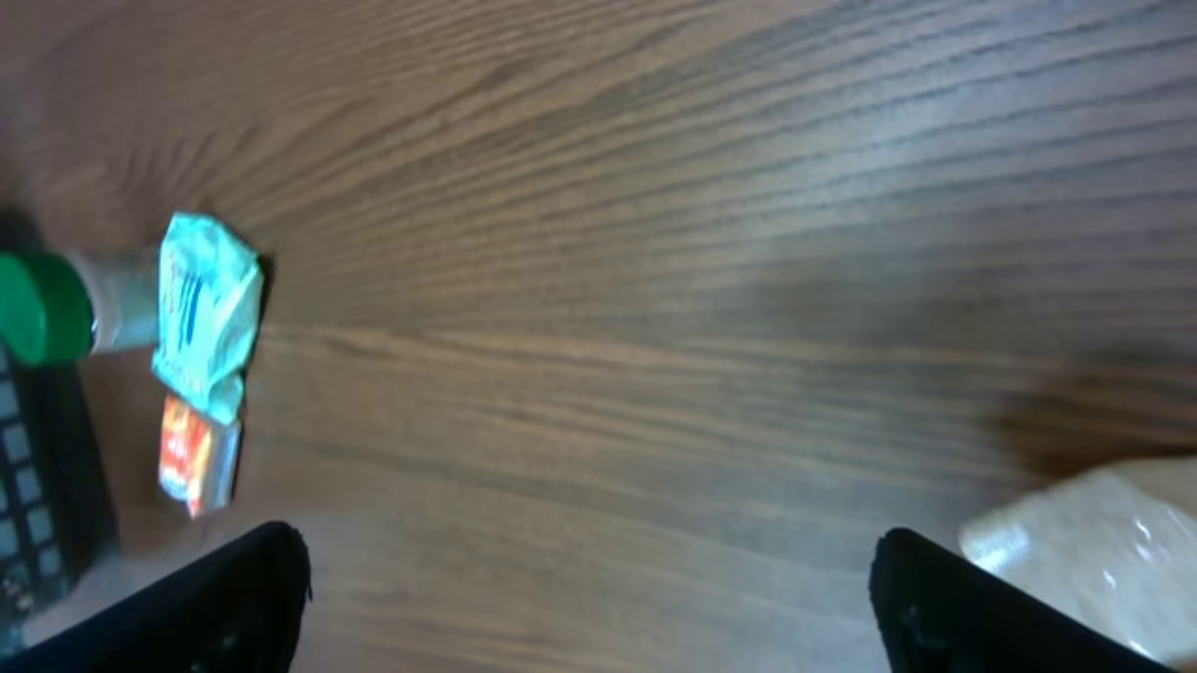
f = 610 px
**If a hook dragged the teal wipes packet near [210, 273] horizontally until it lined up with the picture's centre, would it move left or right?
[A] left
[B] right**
B

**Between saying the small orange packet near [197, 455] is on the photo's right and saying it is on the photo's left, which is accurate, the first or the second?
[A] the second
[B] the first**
A

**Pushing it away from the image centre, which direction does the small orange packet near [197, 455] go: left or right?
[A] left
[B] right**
A

